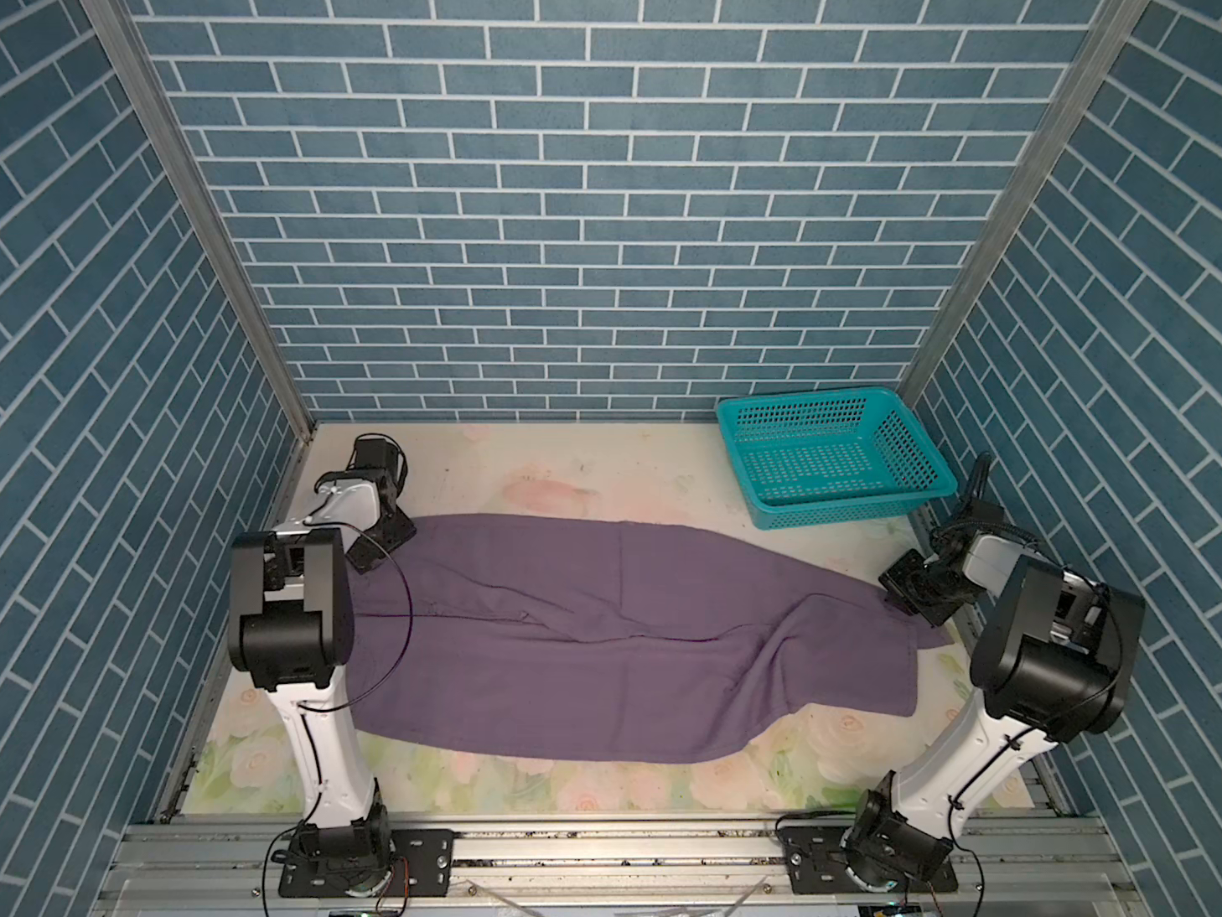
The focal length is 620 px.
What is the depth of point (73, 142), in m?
0.696
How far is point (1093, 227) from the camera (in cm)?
79.3
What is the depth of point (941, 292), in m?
1.056
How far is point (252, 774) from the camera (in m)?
0.820
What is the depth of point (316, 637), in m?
0.543
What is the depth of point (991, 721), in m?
0.545
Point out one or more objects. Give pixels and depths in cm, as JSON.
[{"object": "teal plastic basket", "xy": [795, 458], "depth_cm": 118.8}, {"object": "aluminium front rail", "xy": [1033, 863], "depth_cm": 76.7}]
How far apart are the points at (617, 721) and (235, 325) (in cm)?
88.8
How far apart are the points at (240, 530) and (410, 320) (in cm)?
46.4
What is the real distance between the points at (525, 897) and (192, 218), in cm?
102.9
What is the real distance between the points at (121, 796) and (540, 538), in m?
0.652
